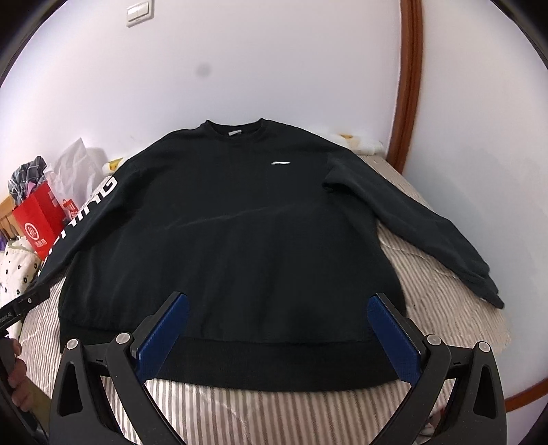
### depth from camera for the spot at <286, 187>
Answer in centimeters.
41 cm

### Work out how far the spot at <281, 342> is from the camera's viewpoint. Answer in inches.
8 in

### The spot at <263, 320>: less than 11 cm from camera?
No

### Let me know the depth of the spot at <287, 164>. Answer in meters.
0.49 m

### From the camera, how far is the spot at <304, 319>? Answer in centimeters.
21 cm

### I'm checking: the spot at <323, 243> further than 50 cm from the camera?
No

